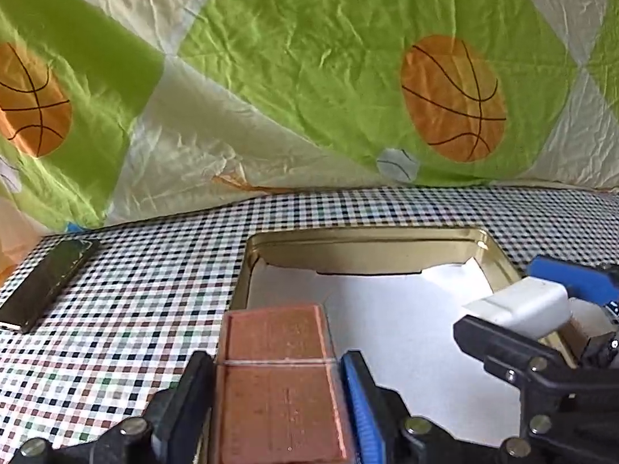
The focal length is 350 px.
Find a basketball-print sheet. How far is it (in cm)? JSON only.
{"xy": [285, 41], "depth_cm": 29.4}
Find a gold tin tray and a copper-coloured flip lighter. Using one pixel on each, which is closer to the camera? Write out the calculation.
Gold tin tray: at (376, 238), depth: about 26.6 cm
Copper-coloured flip lighter: at (276, 394), depth: about 10.2 cm
Compare the depths: 10.2 < 26.6
Closer to the camera: copper-coloured flip lighter
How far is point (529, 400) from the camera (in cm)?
8.4
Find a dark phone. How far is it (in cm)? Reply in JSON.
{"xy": [46, 284], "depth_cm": 32.4}
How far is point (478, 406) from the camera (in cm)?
17.4
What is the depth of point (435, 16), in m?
0.270
